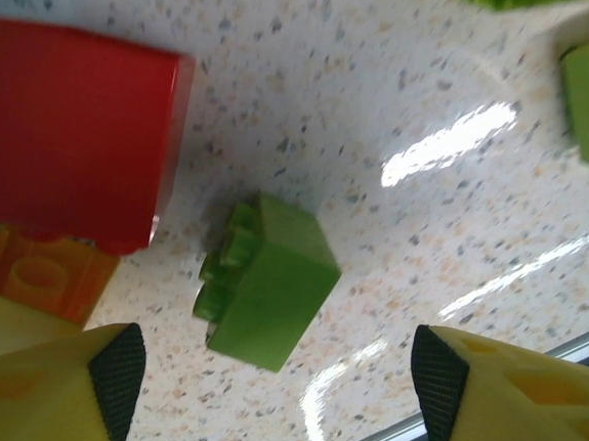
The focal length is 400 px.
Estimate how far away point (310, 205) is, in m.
0.115
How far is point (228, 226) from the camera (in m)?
0.101
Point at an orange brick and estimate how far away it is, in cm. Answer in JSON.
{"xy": [38, 276], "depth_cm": 9.5}
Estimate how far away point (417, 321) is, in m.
0.133
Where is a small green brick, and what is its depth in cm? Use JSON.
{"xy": [267, 281], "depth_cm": 8.6}
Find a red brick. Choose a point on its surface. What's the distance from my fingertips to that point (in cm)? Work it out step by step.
Where the fingertips would meet: pixel (277, 345), depth: about 9.3 cm
Red brick: pixel (79, 128), depth: about 7.2 cm
Ahead = object depth - fingertip depth = 7.2 - 9.3 = -2.1 cm
Right of the fingertips: about -3.6 cm
Down from the fingertips: about -4.7 cm
Distance = sqrt(ahead^2 + right^2 + down^2) = sqrt((-2.1)^2 + (-3.6)^2 + (-4.7)^2) = 6.3 cm
